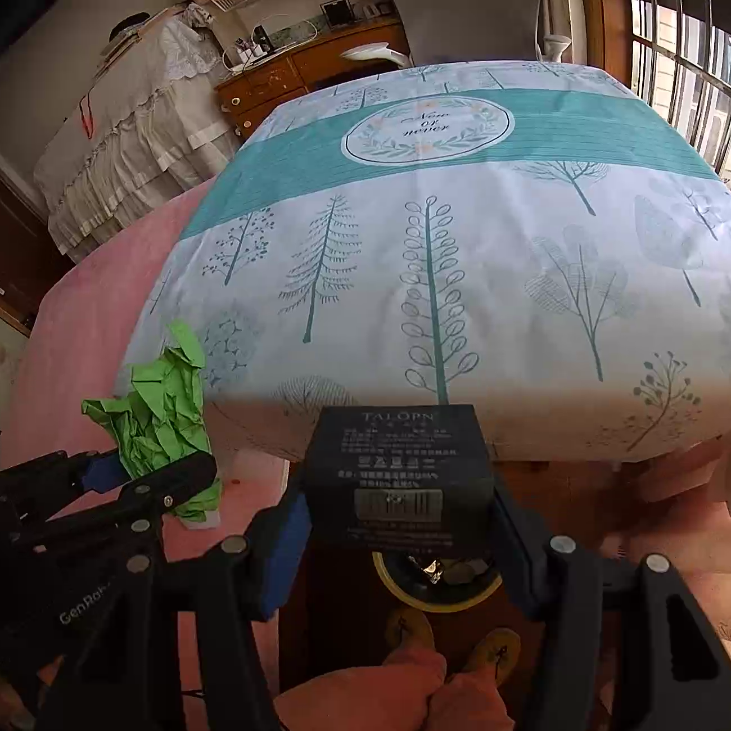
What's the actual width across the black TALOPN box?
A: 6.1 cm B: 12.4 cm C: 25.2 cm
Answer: A
